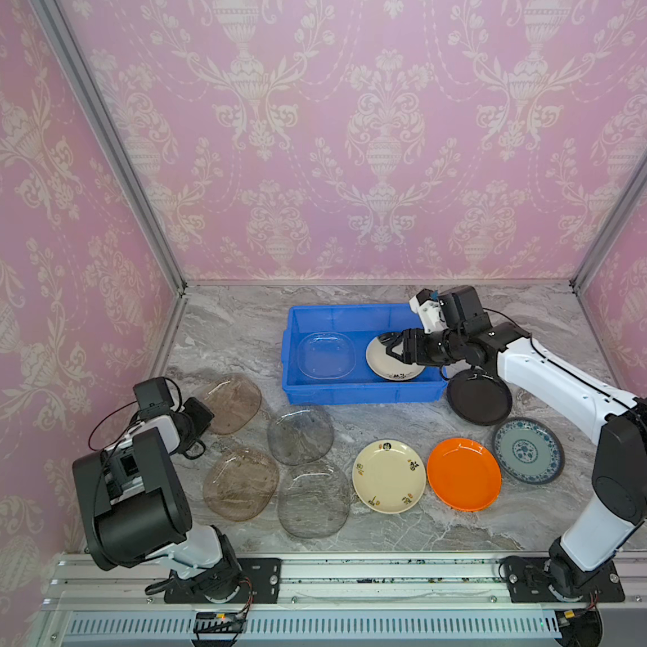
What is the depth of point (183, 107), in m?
0.882
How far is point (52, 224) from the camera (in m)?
0.773
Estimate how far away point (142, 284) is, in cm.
108.7
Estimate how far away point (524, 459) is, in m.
0.893
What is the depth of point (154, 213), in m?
1.088
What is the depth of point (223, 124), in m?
0.914
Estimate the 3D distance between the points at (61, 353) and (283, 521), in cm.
53.0
